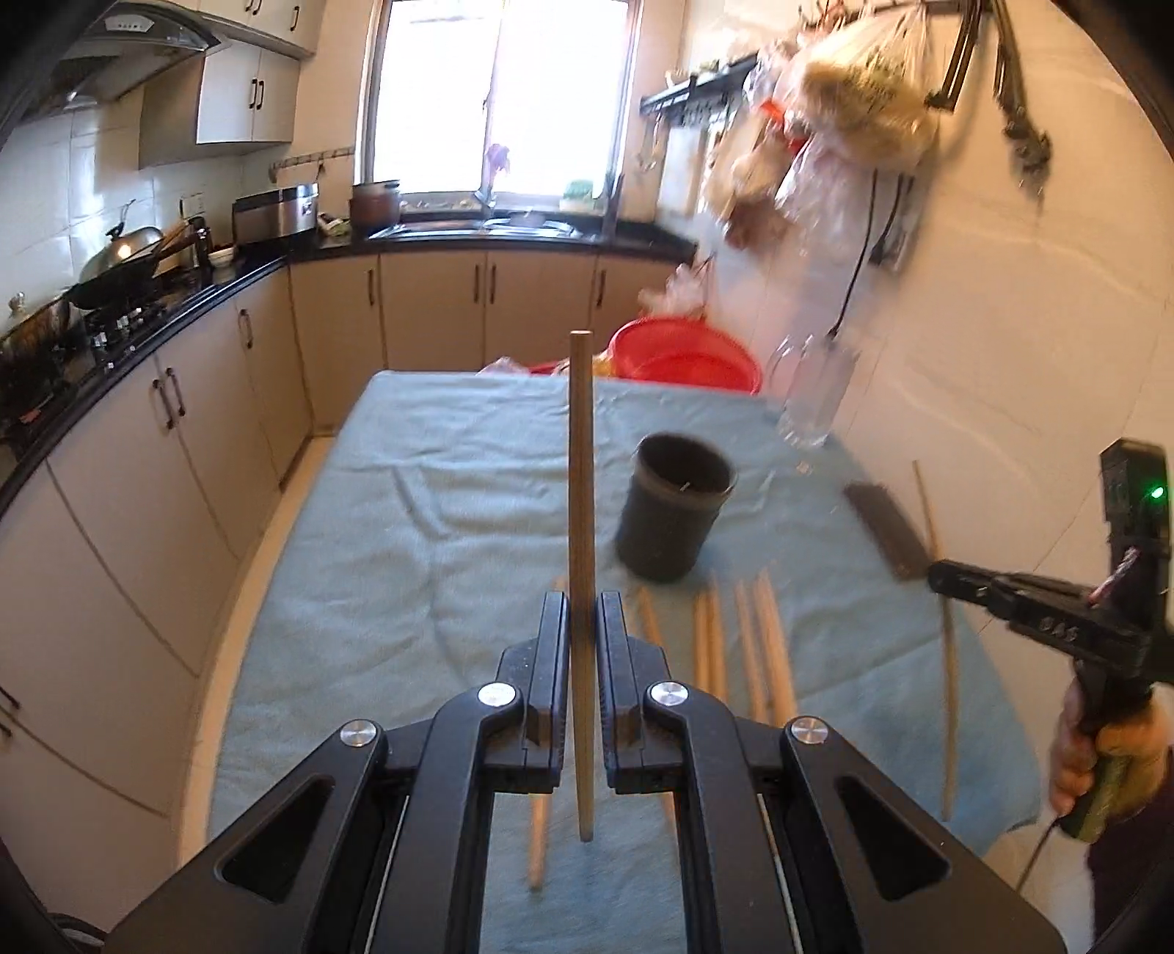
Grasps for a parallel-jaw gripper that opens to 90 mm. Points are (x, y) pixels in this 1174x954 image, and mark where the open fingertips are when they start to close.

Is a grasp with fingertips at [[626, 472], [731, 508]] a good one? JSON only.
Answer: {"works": true}

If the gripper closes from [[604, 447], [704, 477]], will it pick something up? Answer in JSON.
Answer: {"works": false, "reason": "finger_hits_object"}

